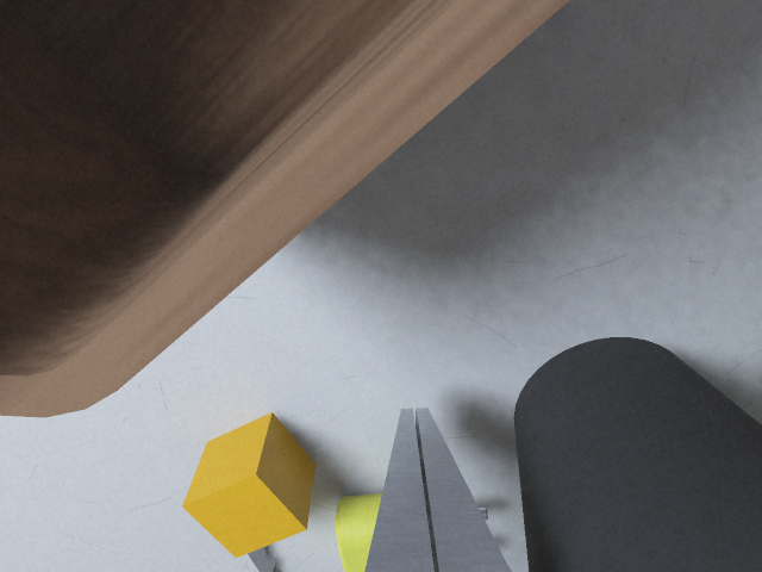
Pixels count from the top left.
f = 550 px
Image-frame vertical shift to point the gripper at the cube: Down
Image-frame vertical shift to point the gripper at the spot at pixel (609, 147): Up
Image-frame vertical shift to point the gripper at the spot at pixel (95, 76): Up
